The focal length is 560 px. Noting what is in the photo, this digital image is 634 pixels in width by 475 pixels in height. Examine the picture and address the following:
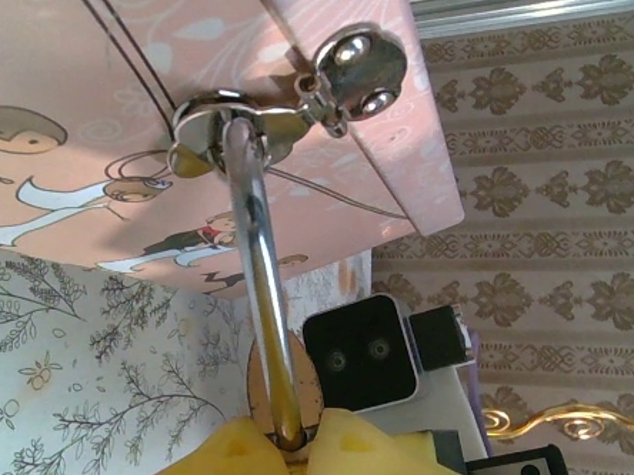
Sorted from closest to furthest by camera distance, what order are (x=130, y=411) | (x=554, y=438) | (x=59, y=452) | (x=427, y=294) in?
(x=59, y=452)
(x=130, y=411)
(x=554, y=438)
(x=427, y=294)

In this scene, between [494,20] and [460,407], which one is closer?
[460,407]

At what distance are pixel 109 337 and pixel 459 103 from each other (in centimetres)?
65.9

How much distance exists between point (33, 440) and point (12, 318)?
0.142 feet

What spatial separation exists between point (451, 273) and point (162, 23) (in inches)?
27.65

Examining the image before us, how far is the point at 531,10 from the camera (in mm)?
753

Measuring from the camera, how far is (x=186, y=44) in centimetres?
6.7

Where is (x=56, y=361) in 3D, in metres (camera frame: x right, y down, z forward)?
(-0.095, 0.045, 0.196)

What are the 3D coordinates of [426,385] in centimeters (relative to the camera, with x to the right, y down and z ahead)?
(4.2, 5.8, 21.6)

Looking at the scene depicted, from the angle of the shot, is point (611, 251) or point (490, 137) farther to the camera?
point (490, 137)

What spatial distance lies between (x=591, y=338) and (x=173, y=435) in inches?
22.36

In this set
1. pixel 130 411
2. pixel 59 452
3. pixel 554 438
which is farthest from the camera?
pixel 554 438

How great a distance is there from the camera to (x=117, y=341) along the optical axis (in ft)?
0.753

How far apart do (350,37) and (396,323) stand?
160 mm

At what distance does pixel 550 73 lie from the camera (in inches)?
29.42

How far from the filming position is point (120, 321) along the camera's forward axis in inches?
9.14

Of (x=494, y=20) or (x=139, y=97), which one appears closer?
(x=139, y=97)

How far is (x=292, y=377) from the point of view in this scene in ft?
0.270

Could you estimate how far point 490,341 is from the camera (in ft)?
2.311

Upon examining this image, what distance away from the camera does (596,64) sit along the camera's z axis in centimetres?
73.2

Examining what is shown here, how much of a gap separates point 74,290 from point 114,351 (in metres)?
0.036

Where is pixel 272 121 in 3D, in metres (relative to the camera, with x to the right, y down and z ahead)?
(-0.007, -0.017, 0.080)

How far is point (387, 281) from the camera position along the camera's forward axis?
0.758 meters
